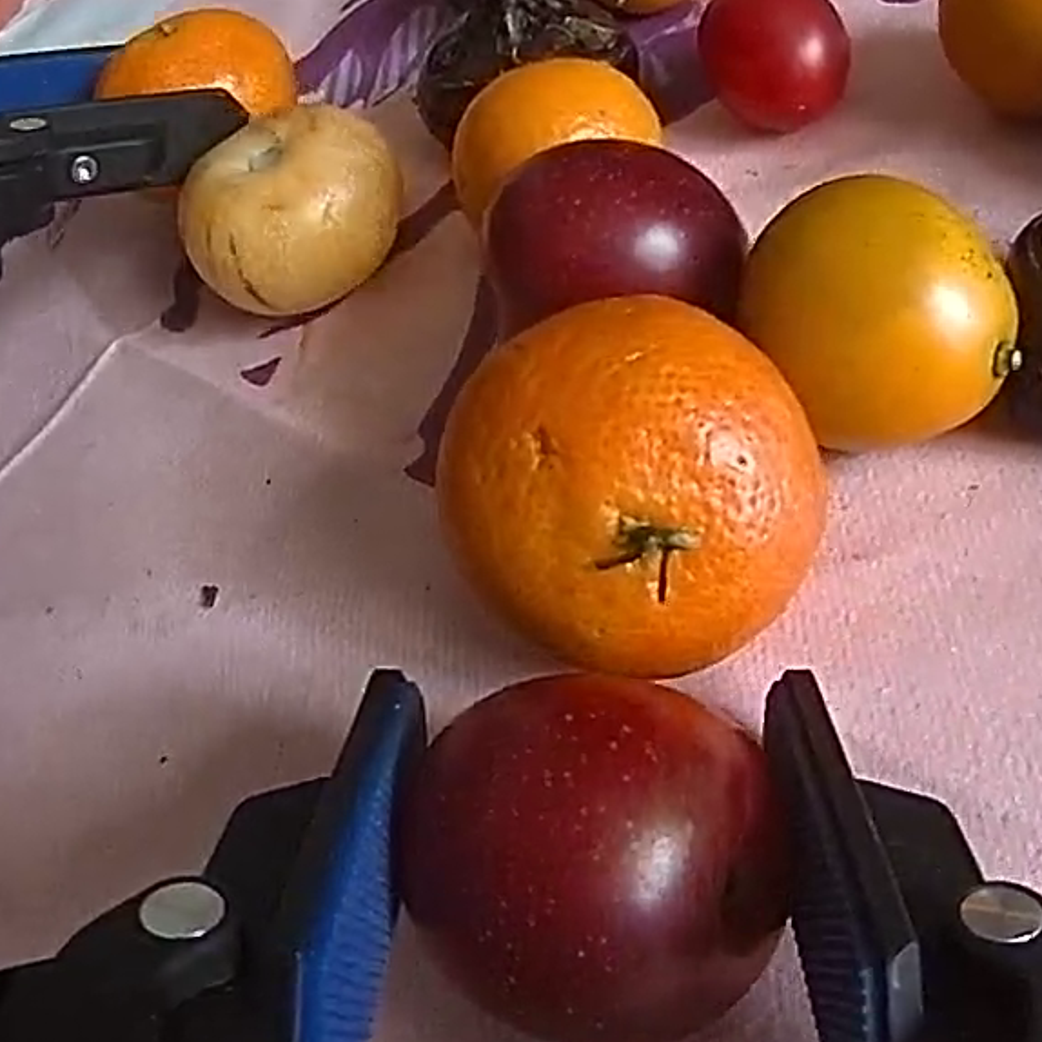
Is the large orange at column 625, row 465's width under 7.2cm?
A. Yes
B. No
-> A.
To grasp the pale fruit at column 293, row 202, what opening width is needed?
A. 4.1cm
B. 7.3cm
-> A.
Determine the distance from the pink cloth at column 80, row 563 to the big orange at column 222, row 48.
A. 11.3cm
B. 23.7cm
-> A.
